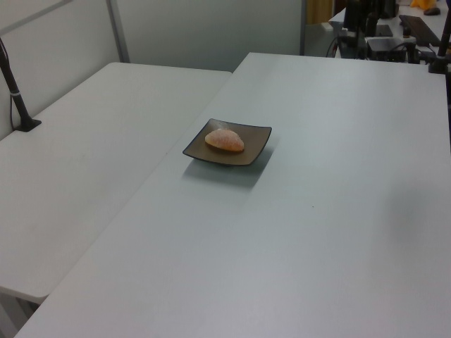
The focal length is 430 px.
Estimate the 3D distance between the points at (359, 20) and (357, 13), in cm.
2.7
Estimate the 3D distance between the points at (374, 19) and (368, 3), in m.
0.081
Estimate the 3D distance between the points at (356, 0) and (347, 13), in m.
0.030
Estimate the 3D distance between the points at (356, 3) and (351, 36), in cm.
7.4
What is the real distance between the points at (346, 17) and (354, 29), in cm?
3.0
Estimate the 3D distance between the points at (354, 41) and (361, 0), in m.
0.085
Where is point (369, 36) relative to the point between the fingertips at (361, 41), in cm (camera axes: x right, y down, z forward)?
2.8, -1.9, 2.6
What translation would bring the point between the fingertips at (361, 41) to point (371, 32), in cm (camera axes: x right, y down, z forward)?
3.0, -2.7, 1.9
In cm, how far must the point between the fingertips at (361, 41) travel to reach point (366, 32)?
4.5
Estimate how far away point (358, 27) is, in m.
0.912
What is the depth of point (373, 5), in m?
0.937
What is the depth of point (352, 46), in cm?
94.3
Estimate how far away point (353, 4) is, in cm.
88.0
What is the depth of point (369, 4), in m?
0.905
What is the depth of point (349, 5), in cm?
88.6
